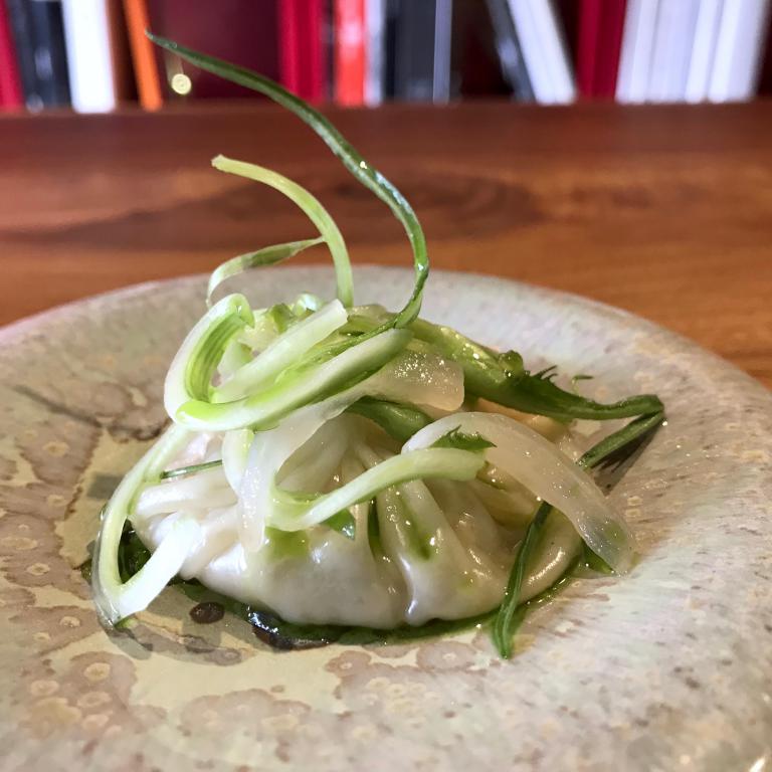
What's the camera depth reading for the dark green leaf at x=336, y=147? Report lengths in inches. No need to be exact. Return JSON. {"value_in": 7}
How much further from the lens than the spot at x=144, y=591 is the spot at x=606, y=344? Report lengths in inches. No need to be exact. Return JSON. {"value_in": 2}
Guess how far the translucent onion slice at x=543, y=478 is from the lens. Report lengths in inches. No need to be exact. Return JSON. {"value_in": 7}
Next, the distance between the dark green leaf at x=336, y=147 and the translucent onion slice at x=543, y=478. Report lengths in inches. No need to be exact. Return JSON. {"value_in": 2}
I'd like the distance from the camera to the spot at x=755, y=544. Report lengths in inches. No need to be exact. Return JSON. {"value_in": 6}
please estimate depth for the spot at x=376, y=584
Report lengths in inches. No need to be exact. Return JSON. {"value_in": 7}
What is the distance between the spot at x=144, y=591 and the spot at x=376, y=584, measured point to point? Report lengths in inches. No need to be exact. Return JSON. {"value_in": 1}
